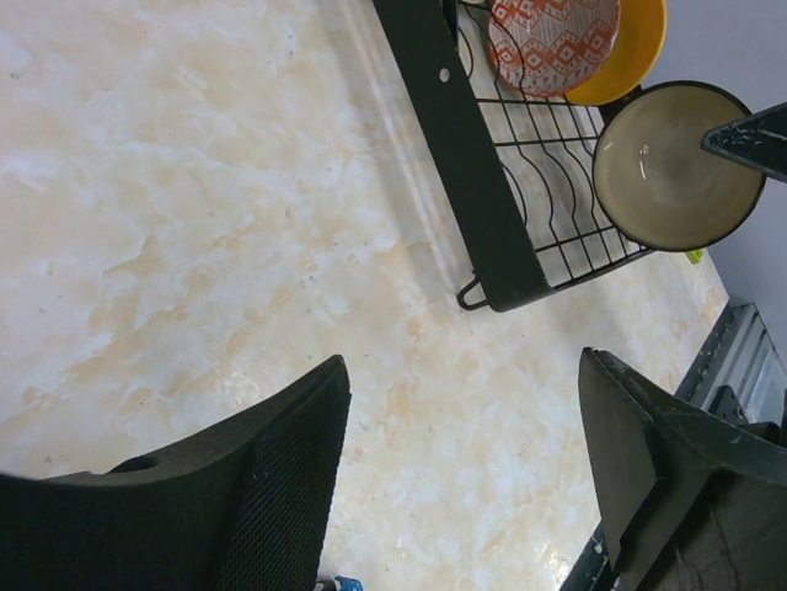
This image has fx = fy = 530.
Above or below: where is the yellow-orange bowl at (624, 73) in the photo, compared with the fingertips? above
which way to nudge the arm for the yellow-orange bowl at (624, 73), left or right right
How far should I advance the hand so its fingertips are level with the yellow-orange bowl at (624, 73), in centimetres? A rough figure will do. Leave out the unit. 38
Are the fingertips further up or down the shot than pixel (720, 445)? up
